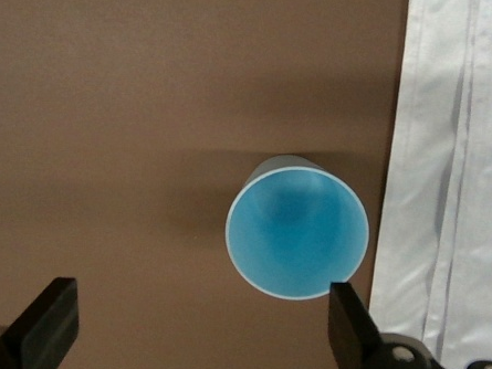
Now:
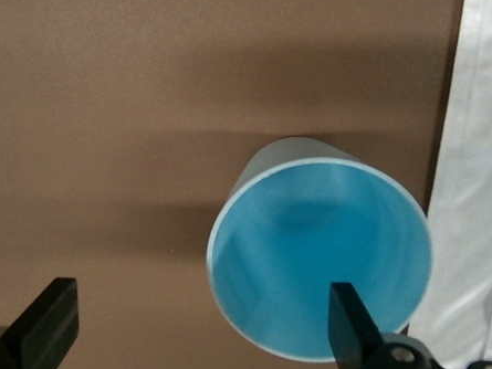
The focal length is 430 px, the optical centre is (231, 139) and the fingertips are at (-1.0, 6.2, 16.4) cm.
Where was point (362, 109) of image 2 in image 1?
[333, 135]
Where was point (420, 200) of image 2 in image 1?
[374, 202]
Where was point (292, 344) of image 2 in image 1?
[282, 291]
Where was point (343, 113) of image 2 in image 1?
[320, 137]
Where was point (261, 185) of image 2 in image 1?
[261, 183]
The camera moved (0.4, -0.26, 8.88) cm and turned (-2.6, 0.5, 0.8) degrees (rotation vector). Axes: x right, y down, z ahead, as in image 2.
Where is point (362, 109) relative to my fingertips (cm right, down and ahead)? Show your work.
Match in image 1: (333, 135)
Lens distortion: small
Corrected for the turn = (333, 135) rotated by (2.6, -0.5, -0.8) degrees = (329, 114)
Disparity in x = 329 - 362 = -33 px
Pixels from centre = 329 - 231 = 98 px
Depth = (focal length * move right - pixels from centre * move ahead) / disparity = (430 * 0.4 - 98 * 8.88) / (-33) = (172 - 870.24) / (-33) = -698.24 / (-33) = 21.2 cm
Right of the camera = (x - centre x) * depth / focal length = (362 - 231) * 21.2 / 430 = 6.5 cm
Down from the camera = (y - centre y) * depth / focal length = (109 - 139) * 21.2 / 430 = -1.5 cm
From the fingertips = (right, down, depth) - fingertips = (6.5, -1.5, 21.2) - (-1.0, 6.2, 16.4) = (7.5, -7.7, 4.8) cm
Is that point where the fingertips would close? no
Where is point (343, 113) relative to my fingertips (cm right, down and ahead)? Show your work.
Match in image 1: (320, 137)
Lens distortion: small
Corrected for the turn = (320, 137) rotated by (2.6, -0.5, -0.8) degrees = (316, 116)
Disparity in x = 316 - 343 = -27 px
Pixels from centre = 316 - 231 = 85 px
Depth = (focal length * move right - pixels from centre * move ahead) / disparity = (430 * 0.4 - 85 * 8.88) / (-27) = (172 - 754.8) / (-27) = -582.8 / (-27) = 21.6 cm
Right of the camera = (x - centre x) * depth / focal length = (343 - 231) * 21.6 / 430 = 5.6 cm
Down from the camera = (y - centre y) * depth / focal length = (113 - 139) * 21.6 / 430 = -1.3 cm
From the fingertips = (right, down, depth) - fingertips = (5.6, -1.3, 21.6) - (-1.0, 6.2, 16.4) = (6.6, -7.5, 5.2) cm
Is that point where the fingertips would close? no
